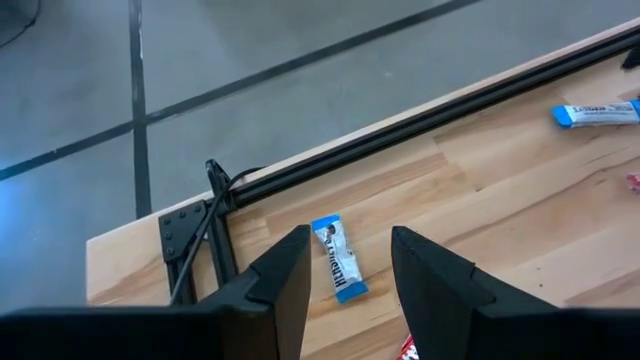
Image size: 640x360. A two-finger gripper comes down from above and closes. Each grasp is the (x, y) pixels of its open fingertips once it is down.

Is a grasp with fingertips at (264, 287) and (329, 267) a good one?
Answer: No

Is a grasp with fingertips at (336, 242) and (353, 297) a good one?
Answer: No

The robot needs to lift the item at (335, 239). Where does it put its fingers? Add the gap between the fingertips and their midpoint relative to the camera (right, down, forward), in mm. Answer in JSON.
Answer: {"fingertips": [[320, 264], [361, 248]], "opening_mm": 49, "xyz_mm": [20, 80, 358]}

